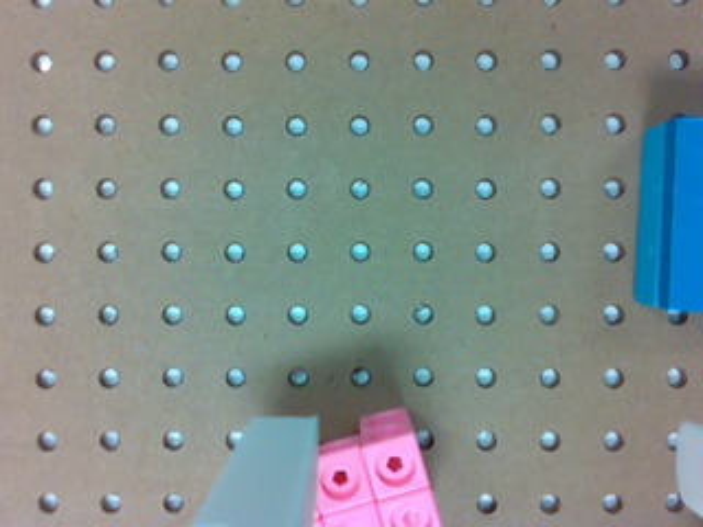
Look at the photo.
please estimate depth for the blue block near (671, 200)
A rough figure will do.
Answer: roughly 25 cm
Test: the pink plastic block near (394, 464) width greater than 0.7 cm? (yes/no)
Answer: yes
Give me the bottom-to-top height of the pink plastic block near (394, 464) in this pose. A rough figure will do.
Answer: roughly 4 cm
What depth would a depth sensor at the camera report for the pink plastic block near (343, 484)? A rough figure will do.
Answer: roughly 24 cm
